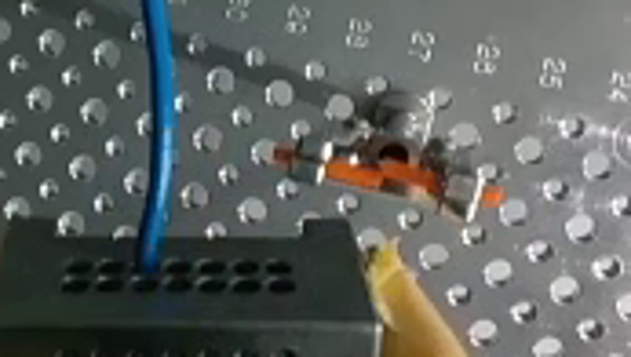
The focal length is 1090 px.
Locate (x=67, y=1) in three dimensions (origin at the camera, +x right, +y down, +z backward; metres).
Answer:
(-0.083, -0.060, -0.362)

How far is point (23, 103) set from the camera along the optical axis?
0.367 meters

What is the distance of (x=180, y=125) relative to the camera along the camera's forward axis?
1.192ft

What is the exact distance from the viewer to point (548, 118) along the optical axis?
0.354 metres

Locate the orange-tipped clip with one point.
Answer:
(377,165)

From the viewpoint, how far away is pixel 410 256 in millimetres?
363

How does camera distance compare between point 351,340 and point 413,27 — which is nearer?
point 351,340

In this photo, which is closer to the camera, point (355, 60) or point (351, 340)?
point (351, 340)

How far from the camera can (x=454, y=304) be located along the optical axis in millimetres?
363

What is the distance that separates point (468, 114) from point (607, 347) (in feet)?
0.274

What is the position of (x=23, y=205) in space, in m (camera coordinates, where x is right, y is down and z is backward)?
(-0.100, 0.010, -0.371)

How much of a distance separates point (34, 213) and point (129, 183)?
0.118 ft

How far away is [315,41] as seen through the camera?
35.7 centimetres

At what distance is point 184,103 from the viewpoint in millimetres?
363

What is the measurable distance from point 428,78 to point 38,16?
13.2 centimetres

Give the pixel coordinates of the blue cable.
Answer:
(151,27)

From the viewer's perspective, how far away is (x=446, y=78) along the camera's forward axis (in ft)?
1.164

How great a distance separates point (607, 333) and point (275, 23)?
0.464 ft

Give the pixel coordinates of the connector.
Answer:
(180,300)
